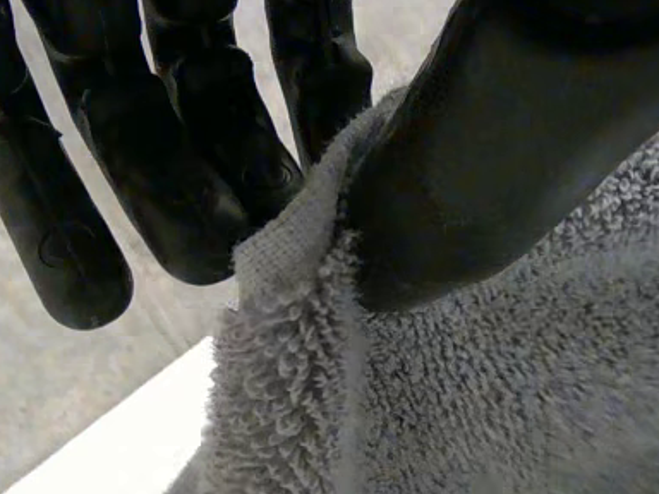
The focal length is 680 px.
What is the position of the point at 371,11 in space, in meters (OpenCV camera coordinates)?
(0.049, -0.283, 0.849)

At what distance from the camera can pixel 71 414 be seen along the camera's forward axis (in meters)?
0.592

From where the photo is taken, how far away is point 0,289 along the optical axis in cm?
56.7

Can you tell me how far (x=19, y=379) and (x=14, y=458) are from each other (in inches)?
2.74

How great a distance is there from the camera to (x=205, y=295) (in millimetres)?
684

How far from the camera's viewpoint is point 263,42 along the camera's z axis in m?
0.749

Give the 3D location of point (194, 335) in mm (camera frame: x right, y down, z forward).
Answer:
(-137, 90, 673)

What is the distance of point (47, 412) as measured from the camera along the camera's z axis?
0.579 m

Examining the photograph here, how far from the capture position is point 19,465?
560mm

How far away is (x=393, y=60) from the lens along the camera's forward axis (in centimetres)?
86.7

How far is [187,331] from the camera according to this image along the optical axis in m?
0.670

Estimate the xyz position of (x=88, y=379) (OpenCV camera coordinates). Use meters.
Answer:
(-0.224, 0.123, 0.604)

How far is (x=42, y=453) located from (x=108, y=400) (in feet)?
0.248

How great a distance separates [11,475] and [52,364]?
103 millimetres

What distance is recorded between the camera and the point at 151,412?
1.869ft
